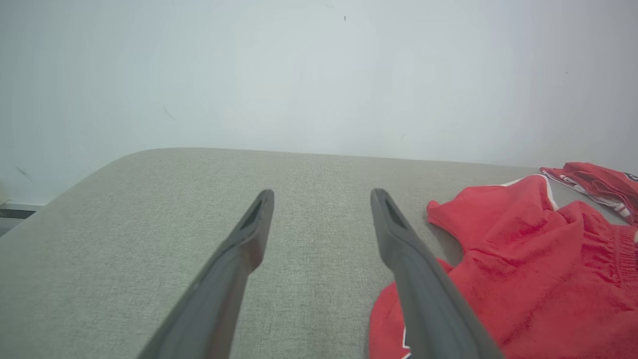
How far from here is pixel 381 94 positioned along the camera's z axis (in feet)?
1.891

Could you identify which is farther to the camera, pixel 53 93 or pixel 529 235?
pixel 53 93

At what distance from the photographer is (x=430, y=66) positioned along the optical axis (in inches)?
21.69

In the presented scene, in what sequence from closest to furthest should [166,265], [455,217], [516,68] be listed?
[166,265], [455,217], [516,68]

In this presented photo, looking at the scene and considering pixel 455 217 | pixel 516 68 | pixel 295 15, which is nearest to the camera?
pixel 455 217

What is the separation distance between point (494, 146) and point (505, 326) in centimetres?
63.9

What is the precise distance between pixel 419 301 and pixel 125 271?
0.253m

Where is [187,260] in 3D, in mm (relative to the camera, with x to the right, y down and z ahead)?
(-124, 67, 224)

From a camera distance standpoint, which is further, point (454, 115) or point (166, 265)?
point (454, 115)

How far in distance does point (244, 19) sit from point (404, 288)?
23.65 inches

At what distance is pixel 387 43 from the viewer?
525 millimetres

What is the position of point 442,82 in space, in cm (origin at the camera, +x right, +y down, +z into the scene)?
(29.7, -25.6, 56.9)

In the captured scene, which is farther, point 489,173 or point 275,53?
point 275,53

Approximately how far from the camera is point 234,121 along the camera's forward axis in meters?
0.593

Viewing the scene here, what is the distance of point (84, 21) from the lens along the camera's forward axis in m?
0.477

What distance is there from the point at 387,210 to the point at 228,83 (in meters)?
0.573

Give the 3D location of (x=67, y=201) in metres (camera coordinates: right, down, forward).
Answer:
(-0.333, 0.016, 0.302)

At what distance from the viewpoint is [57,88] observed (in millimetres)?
532

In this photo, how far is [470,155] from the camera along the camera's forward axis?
662 mm

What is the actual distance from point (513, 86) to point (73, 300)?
2.828 ft

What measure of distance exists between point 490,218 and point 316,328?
0.201 m

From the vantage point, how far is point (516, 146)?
0.654 meters

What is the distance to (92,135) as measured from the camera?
1.932 ft
